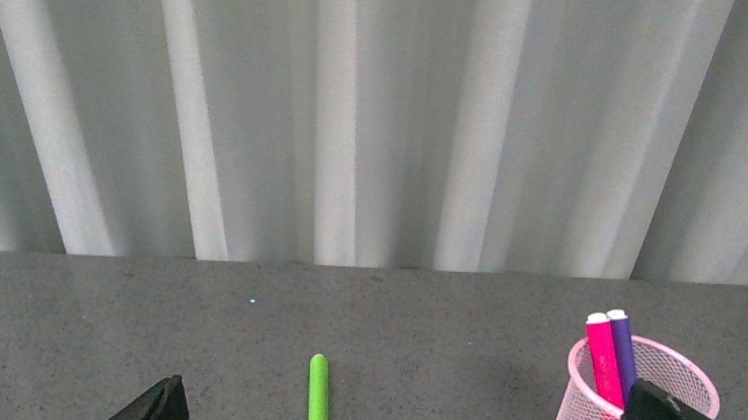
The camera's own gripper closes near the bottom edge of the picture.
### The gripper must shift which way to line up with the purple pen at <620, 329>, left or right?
Right

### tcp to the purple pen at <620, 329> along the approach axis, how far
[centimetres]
20.6 centimetres

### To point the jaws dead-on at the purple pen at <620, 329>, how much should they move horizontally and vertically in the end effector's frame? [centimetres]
Right 16.3 centimetres / down 12.6 centimetres

